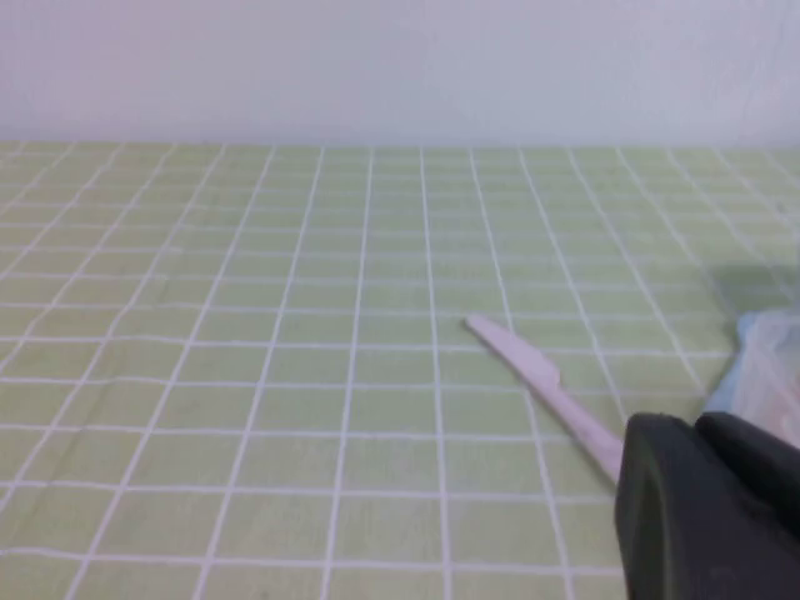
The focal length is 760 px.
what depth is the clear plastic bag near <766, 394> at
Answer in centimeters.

32.9 centimeters

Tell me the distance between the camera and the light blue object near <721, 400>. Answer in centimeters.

39.7 centimeters

